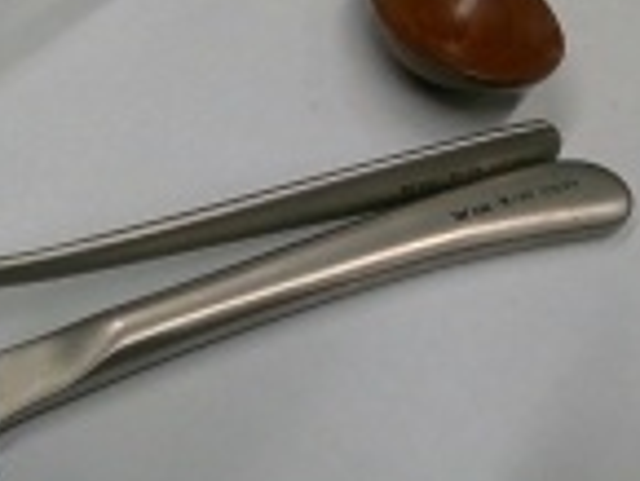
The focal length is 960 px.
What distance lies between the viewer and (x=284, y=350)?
0.166 m

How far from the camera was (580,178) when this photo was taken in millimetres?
192

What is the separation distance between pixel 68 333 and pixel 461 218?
75 millimetres

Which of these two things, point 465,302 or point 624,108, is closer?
point 465,302

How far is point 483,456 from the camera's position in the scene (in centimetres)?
15.6

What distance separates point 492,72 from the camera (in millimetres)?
201

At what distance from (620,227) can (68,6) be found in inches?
5.23

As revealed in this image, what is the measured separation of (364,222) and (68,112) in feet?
0.222

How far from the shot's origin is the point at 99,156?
192 mm

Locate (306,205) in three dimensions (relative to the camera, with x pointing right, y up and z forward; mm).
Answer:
(-2, 7, 183)

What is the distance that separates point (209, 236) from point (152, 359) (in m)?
0.028

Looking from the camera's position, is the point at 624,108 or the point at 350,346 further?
the point at 624,108

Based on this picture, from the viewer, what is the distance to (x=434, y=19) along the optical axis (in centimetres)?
20.8

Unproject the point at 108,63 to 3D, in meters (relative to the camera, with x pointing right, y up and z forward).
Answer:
(-0.046, 0.039, 0.210)

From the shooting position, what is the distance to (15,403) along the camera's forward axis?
0.499ft

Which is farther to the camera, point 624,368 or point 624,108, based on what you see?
point 624,108

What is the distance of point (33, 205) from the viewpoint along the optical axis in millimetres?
183
